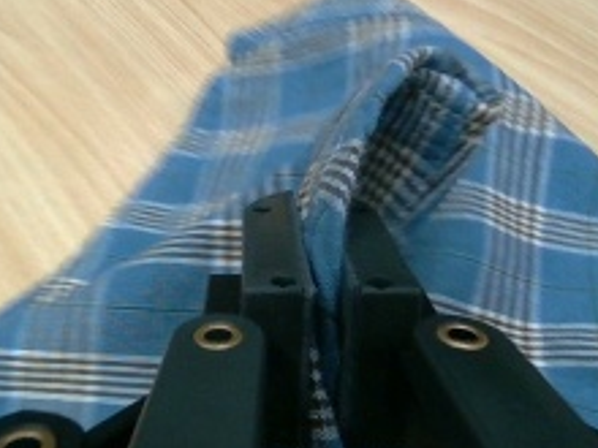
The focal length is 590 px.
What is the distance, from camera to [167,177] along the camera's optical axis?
0.20 m

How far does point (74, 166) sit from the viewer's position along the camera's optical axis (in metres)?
0.24

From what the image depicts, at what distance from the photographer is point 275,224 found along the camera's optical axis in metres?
0.10

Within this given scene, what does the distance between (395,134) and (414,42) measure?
35mm

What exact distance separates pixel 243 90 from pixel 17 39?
0.15 m

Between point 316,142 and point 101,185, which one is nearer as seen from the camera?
point 316,142

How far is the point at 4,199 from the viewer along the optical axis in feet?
0.74

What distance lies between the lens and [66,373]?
147 millimetres

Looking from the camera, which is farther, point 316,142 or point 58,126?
point 58,126

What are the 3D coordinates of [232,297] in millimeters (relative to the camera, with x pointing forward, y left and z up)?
(93, 11, -12)

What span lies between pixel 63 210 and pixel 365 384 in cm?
17.8

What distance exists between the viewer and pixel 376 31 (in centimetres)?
19.0

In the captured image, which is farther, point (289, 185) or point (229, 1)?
point (229, 1)

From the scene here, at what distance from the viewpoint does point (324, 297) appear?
0.09 m

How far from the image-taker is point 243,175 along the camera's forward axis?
18.8 centimetres

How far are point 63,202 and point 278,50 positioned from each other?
0.339 feet

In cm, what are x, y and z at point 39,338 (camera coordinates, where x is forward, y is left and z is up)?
(15.9, 7.2, -3.2)
